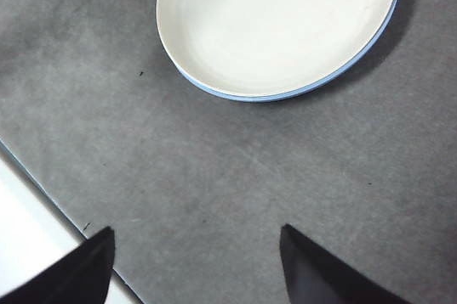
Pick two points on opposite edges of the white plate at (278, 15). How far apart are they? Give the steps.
True size ≈ 19.6 cm
Opposite edges: (157, 22), (388, 22)
Apparent size = 388 - 157 = 231 px
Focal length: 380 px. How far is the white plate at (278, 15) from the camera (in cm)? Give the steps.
Distance = focal length * true size / apparent size = 380 * 19.6 / 231 = 32.2 cm
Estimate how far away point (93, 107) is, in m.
0.40
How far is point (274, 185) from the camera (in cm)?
30.0
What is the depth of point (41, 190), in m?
0.39
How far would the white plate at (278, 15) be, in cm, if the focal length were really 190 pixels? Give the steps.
Distance = focal length * true size / apparent size = 190 * 19.6 / 231 = 16.1 cm
